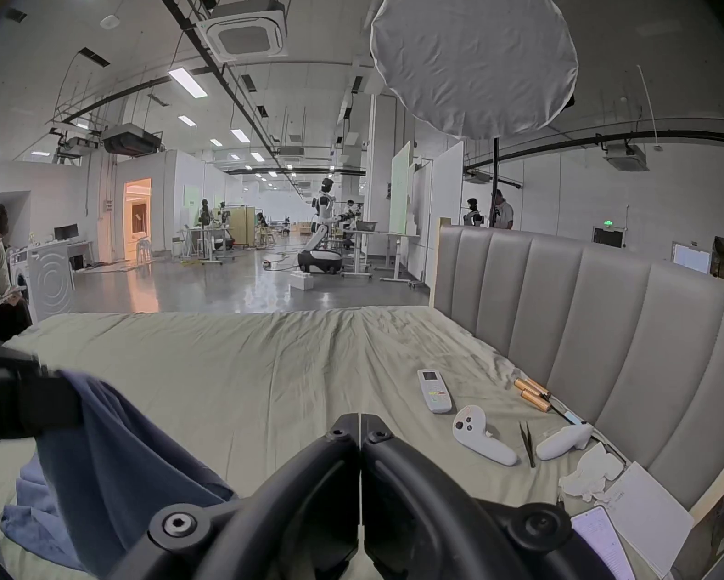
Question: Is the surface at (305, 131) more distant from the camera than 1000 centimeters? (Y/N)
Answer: N

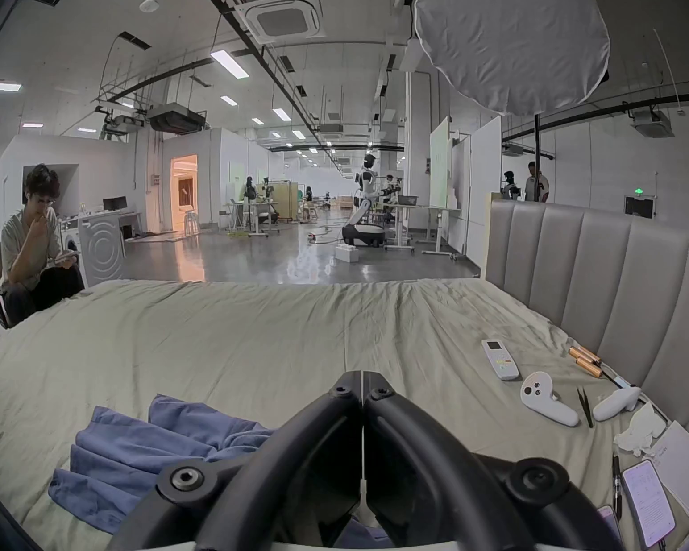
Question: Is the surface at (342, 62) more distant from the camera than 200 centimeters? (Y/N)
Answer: Y

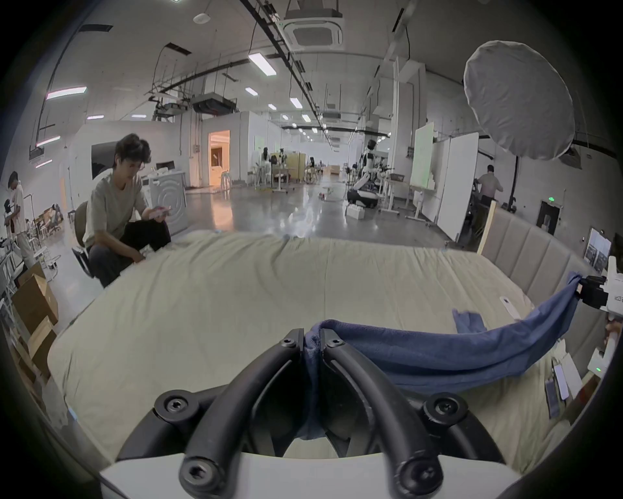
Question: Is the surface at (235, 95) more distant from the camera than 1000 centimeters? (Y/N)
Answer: N

